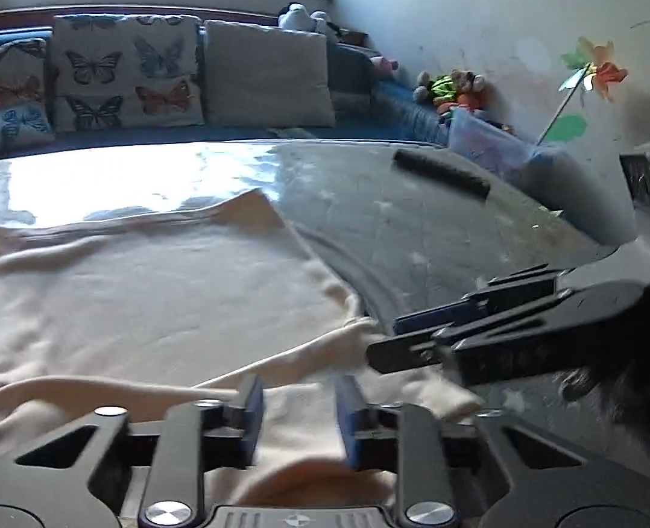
Estimate the extra distance from the camera to the point at (12, 12) compared with the point at (297, 213).
Roughly 0.90 meters.
Estimate the extra distance from the camera to the point at (205, 67) compared with the point at (146, 20).
Roughly 0.25 meters.
Estimate the extra distance from the camera to the point at (541, 52) compared with the point at (334, 418).
Roughly 1.37 meters.
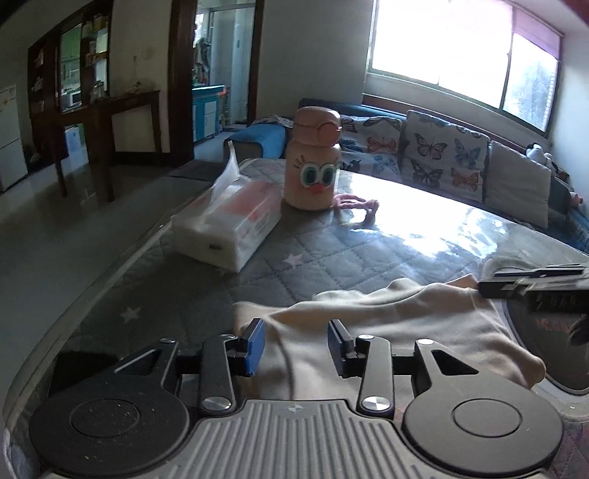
Estimate the extra distance from the camera to the point at (88, 222) compared with the point at (279, 178).
Roughly 1.08 meters.
Estimate the extra distance from the camera to the point at (231, 67) compared with the point at (303, 364).
Roughly 2.93 meters.
Estimate the extra distance from the camera to the point at (306, 209) compared with the point at (344, 341).
Roughly 0.30 meters.
